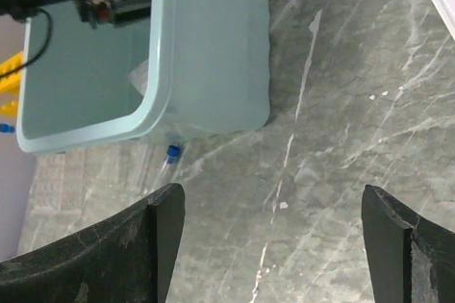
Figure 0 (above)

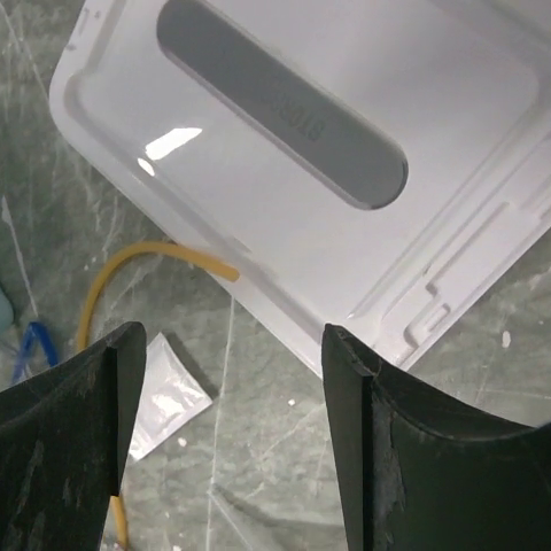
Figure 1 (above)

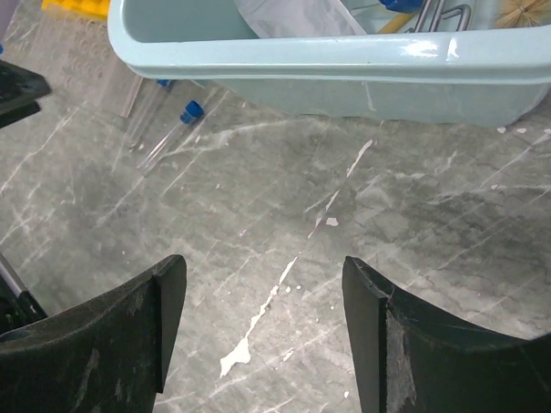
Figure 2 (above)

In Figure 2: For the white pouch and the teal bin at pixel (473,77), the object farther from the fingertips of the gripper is the white pouch.
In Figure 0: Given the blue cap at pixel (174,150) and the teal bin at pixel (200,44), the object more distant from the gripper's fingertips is the blue cap.
